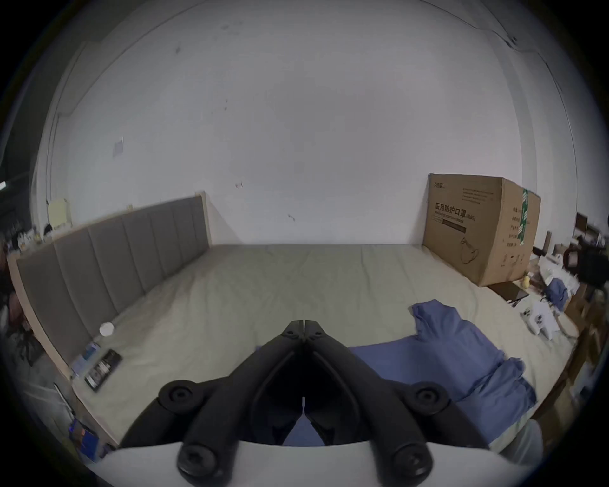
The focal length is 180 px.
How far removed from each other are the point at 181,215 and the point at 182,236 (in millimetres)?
115

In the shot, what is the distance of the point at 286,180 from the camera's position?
1.041 metres

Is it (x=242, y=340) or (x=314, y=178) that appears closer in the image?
(x=242, y=340)

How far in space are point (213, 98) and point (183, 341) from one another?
1.378 metres

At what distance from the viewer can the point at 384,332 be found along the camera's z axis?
0.418 meters

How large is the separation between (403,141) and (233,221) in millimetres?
1224

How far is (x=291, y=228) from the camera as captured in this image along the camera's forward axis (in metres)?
1.136

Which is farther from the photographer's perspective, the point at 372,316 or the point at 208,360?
the point at 372,316

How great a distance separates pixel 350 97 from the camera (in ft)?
2.738

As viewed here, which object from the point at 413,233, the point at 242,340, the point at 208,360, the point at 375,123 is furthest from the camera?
the point at 413,233

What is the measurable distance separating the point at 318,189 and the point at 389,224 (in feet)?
1.679

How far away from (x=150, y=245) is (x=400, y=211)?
139.4 cm

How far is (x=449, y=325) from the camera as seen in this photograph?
39.1cm

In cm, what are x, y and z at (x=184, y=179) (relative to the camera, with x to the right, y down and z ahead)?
(-85.5, -46.1, 104.9)

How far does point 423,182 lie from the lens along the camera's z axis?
983mm

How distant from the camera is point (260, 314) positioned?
507mm

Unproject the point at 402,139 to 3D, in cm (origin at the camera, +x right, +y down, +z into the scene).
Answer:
(61.6, -65.6, 90.2)

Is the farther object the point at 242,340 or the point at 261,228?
the point at 261,228

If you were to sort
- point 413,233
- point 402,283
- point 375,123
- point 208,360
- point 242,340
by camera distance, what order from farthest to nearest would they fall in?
point 413,233 > point 375,123 > point 402,283 > point 242,340 > point 208,360

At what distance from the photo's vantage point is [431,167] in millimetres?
941

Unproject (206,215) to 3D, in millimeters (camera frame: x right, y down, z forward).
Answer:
(-673, -199, 1116)

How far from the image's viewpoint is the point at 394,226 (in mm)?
1094

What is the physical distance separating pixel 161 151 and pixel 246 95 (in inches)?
30.67
